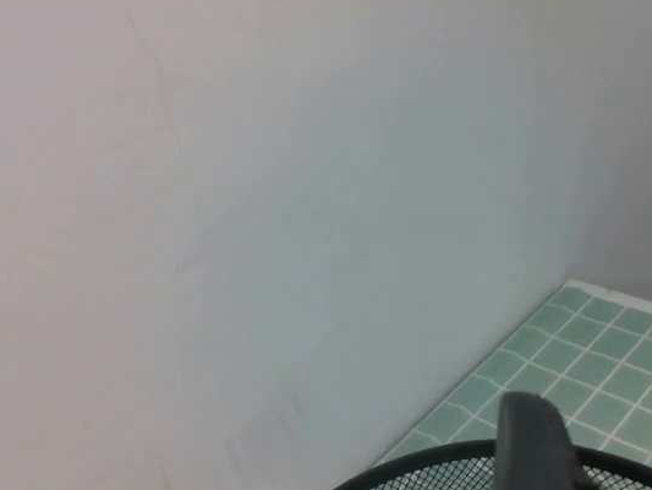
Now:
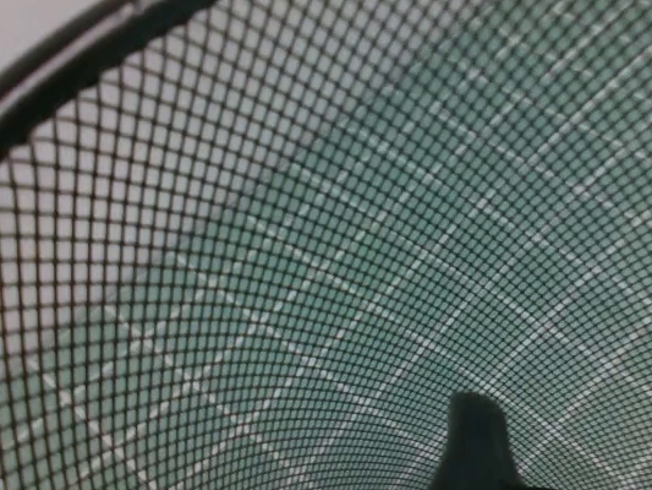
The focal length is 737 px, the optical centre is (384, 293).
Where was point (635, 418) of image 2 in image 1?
out of view
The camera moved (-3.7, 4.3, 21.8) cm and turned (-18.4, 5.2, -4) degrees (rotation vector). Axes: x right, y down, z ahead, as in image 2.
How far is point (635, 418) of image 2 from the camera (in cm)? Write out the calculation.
In image 1: out of view, so can't triangulate
Estimated depth ≈ 36.4 cm
